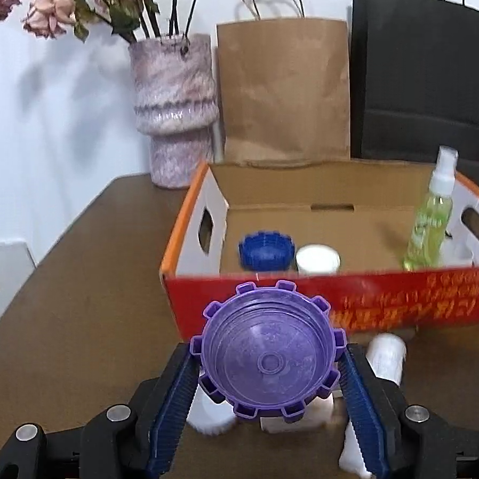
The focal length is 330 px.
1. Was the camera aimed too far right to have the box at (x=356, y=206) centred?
no
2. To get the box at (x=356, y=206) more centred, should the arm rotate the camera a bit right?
yes
